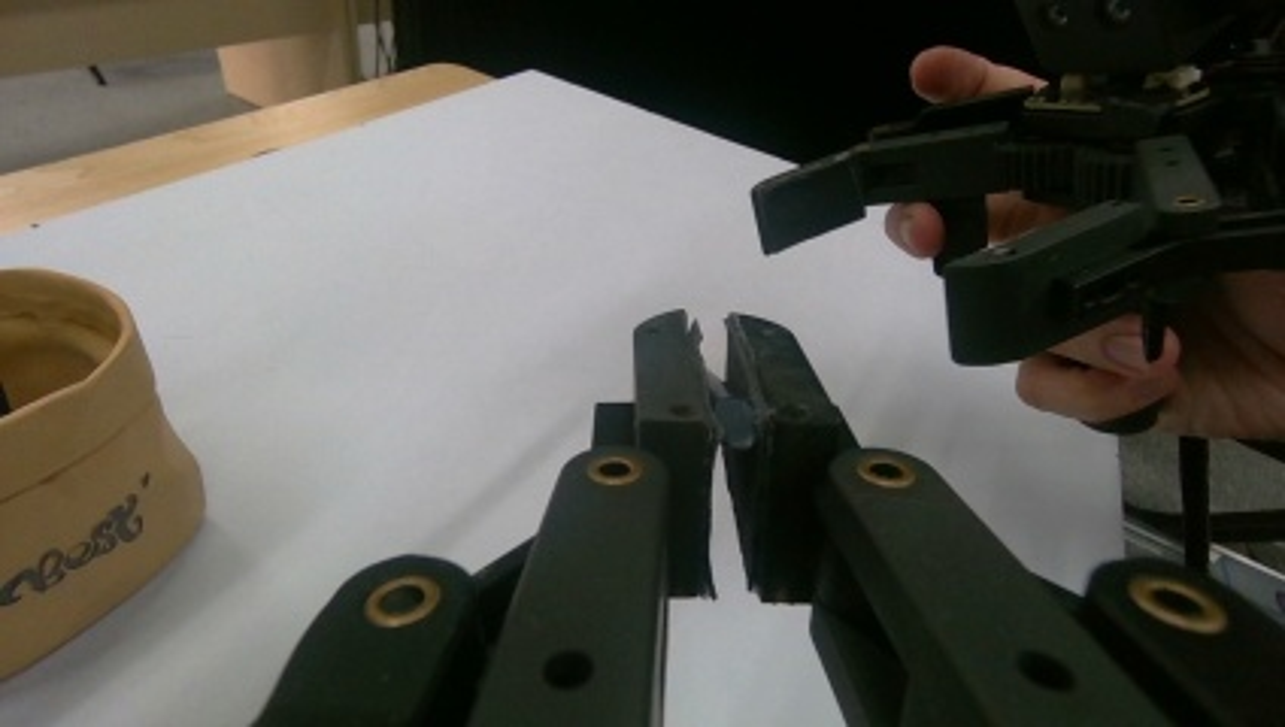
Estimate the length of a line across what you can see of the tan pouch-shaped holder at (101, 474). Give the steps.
Actual span: about 8.8 cm
Opposite edges: (103, 289), (103, 613)
Apparent span = 613 - 289 = 324 px
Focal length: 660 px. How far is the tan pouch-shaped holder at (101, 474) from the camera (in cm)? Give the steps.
Distance = focal length * actual span / apparent span = 660 * 8.8 / 324 = 17.9 cm
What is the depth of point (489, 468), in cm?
24.9
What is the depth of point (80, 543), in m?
0.165
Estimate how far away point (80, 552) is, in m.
0.166
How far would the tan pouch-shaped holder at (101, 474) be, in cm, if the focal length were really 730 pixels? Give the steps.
Distance = focal length * actual span / apparent span = 730 * 8.8 / 324 = 19.8 cm
